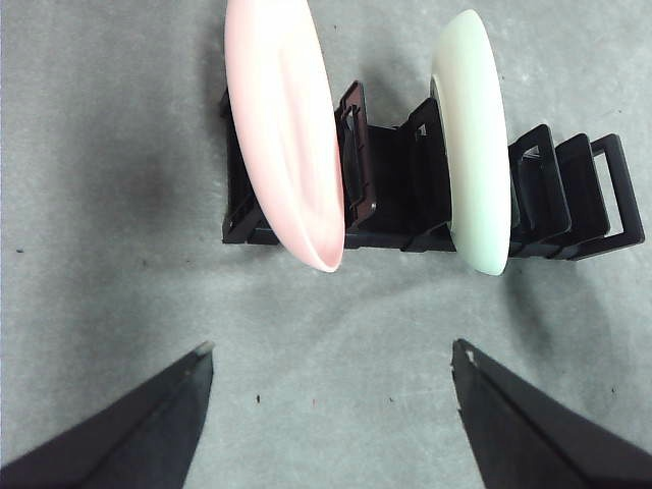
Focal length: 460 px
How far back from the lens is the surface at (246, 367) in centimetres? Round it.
33 centimeters

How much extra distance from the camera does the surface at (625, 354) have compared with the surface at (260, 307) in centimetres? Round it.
17 centimeters

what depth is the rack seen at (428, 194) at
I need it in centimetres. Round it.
40 centimeters

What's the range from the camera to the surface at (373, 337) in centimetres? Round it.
38 centimeters

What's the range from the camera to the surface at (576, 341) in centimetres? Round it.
49 centimeters

